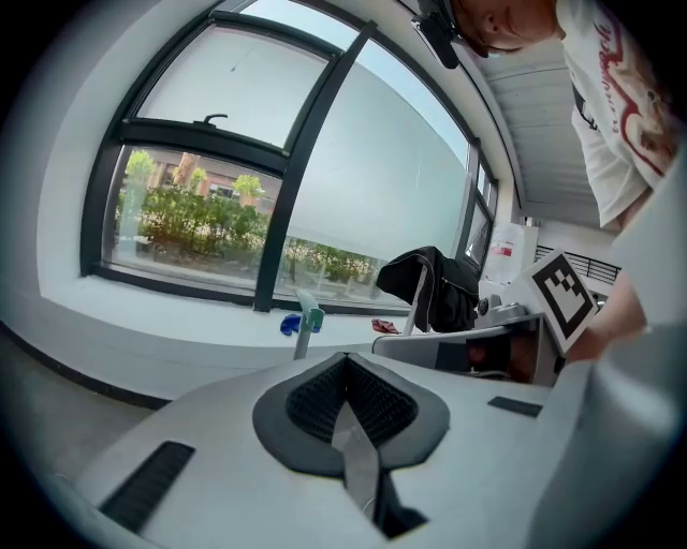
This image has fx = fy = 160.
[INFO] handle position in the image: <303, 327>
